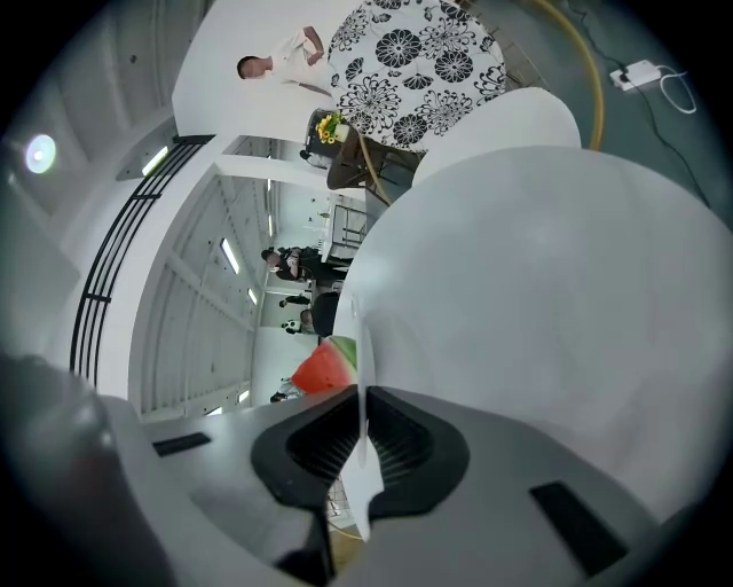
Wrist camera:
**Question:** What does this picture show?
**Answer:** A sideways fisheye view from a gripper in a large white indoor space, with round tables, people in the background and a piece of watermelon near the jaws.

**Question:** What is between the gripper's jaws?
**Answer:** The edge of a thin white object

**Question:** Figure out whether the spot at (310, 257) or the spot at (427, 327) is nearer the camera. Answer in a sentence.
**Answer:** That's the spot at (427, 327).

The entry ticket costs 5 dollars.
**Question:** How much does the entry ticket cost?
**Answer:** The entry ticket costs 5 dollars.

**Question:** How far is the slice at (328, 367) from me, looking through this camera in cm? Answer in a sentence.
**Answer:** Its depth is about 14 cm.

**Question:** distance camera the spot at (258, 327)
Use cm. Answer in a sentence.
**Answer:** I'd say 427 cm.

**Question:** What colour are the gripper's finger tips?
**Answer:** Black

